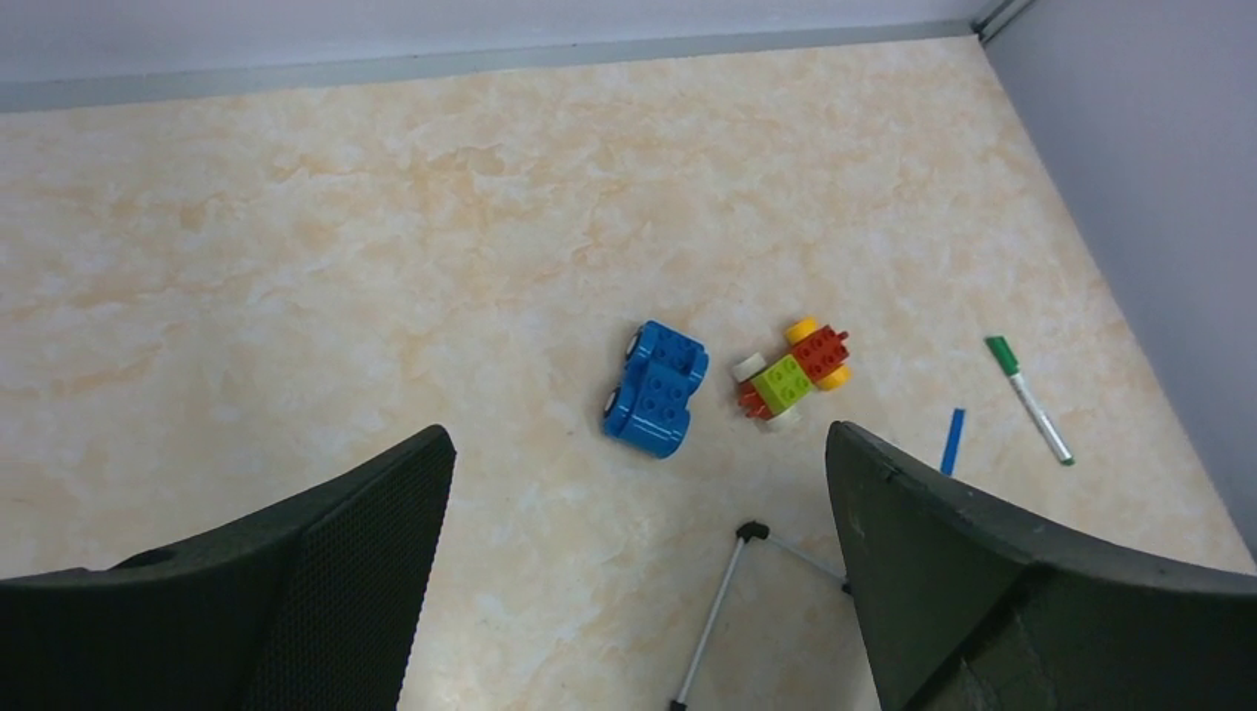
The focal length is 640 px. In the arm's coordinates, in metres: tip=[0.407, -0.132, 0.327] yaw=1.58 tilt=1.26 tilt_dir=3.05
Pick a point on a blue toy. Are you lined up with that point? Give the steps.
Blue toy: pixel (666, 356)
Going straight down, the gripper lands at: (492, 547)
Error right in the picture ≈ 0.112 m
Error up in the picture ≈ 0.139 m
Picture right, in the arm's axes = (cos(yaw), sin(yaw)) = (cos(1.58), sin(1.58)) = (-0.009, 1.000)
Picture up, in the arm's axes = (-sin(yaw), cos(yaw)) = (-1.000, -0.009)
Move = error right * picture right + error up * picture up = 0.112 * (-0.009, 1.000) + 0.139 * (-1.000, -0.009) = (-0.140, 0.111) m
Target = tip + move = (0.407, -0.132) + (-0.140, 0.111) = (0.267, -0.021) m
Length of the move = sqrt((-0.140)^2 + 0.111^2) = 0.179 m
Lined up (within 0.02 m)? 0.179 >= 0.02, so no
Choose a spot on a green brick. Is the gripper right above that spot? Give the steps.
Green brick: pixel (783, 384)
Going straight down, the gripper lands at: (492, 547)
Error right in the picture ≈ 0.198 m
Error up in the picture ≈ 0.120 m
Picture right, in the arm's axes = (cos(yaw), sin(yaw)) = (cos(1.58), sin(1.58)) = (-0.009, 1.000)
Picture up, in the arm's axes = (-sin(yaw), cos(yaw)) = (-1.000, -0.009)
Move = error right * picture right + error up * picture up = 0.198 * (-0.009, 1.000) + 0.120 * (-1.000, -0.009) = (-0.122, 0.197) m
Target = tip + move = (0.407, -0.132) + (-0.122, 0.197) = (0.285, 0.065) m
Length of the move = sqrt((-0.122)^2 + 0.197^2) = 0.232 m
Lined up (within 0.02 m)? 0.232 >= 0.02, so no
